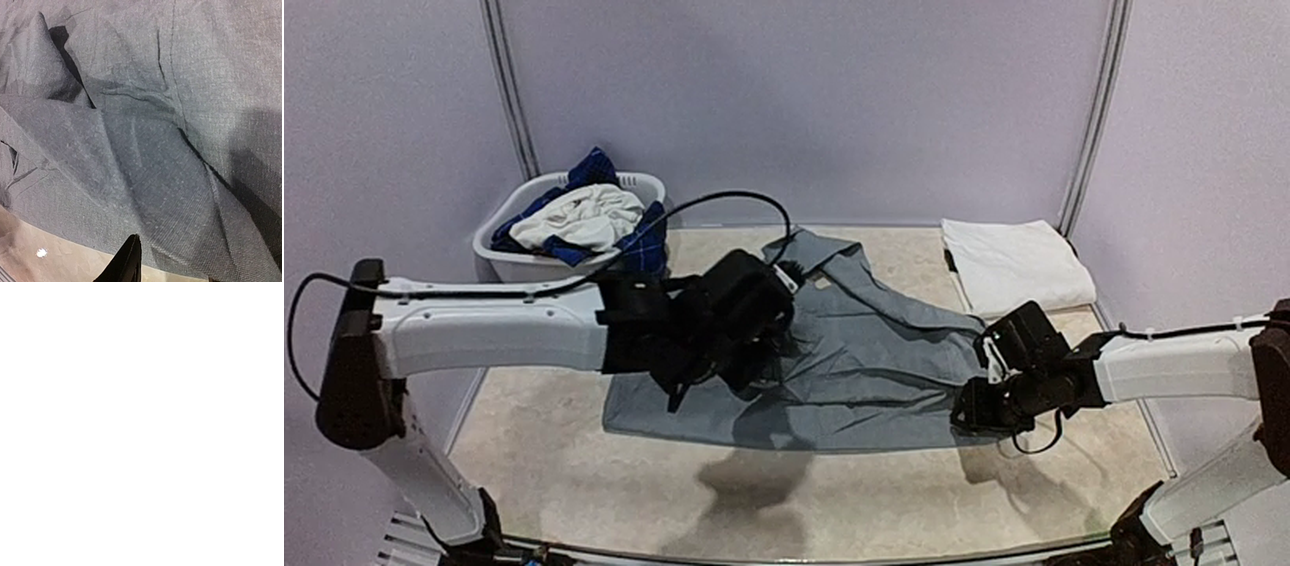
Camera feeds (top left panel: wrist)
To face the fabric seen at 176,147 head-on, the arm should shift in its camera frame up.
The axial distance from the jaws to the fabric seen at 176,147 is 3.0 cm.
